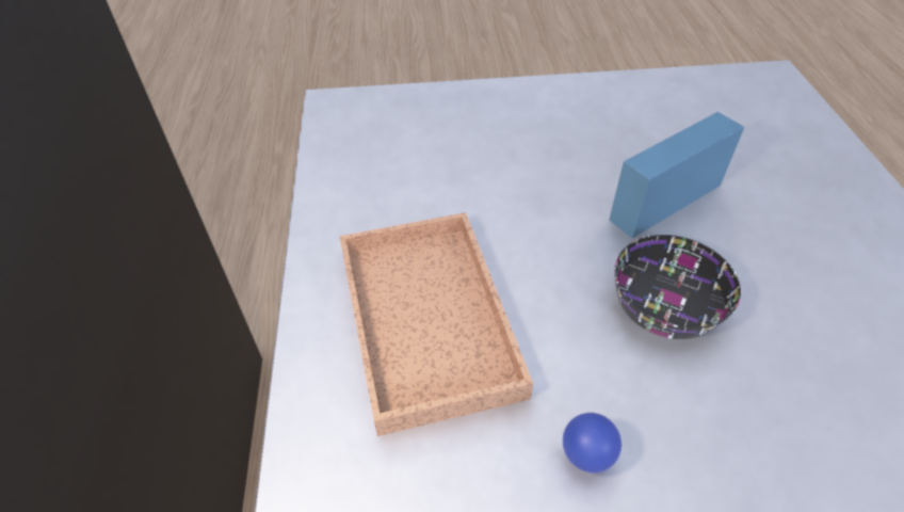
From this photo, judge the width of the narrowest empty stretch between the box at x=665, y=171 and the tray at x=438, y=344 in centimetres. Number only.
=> 17
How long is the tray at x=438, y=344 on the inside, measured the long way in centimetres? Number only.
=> 21
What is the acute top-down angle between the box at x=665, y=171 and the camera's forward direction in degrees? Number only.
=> 55
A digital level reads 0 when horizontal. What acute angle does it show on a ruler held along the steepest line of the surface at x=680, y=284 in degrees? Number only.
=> 0
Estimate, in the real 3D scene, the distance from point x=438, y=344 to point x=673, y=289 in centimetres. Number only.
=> 25
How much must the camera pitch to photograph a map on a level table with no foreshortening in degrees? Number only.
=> 42
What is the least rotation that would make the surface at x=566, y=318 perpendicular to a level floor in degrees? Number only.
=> 90
